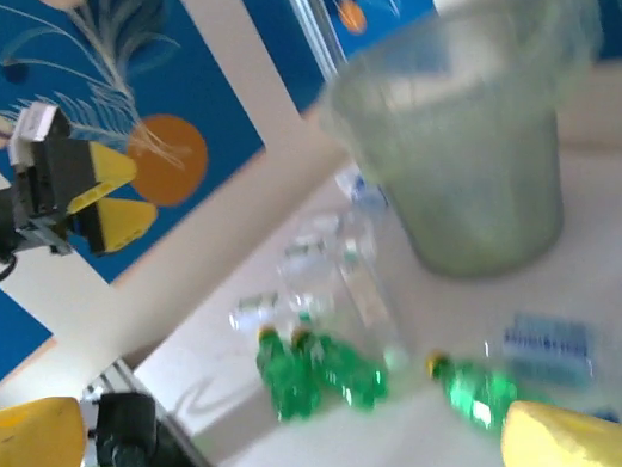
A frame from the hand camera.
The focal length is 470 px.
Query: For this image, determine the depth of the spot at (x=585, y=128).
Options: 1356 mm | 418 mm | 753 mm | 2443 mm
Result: 753 mm
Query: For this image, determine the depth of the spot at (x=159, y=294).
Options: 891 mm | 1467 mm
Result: 891 mm
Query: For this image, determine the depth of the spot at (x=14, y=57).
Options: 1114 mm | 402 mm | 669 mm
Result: 669 mm
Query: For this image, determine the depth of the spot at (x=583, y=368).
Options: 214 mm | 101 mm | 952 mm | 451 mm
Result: 451 mm
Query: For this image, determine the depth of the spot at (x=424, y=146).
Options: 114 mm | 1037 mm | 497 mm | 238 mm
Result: 497 mm
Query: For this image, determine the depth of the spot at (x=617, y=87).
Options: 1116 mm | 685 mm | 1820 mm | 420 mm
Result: 685 mm
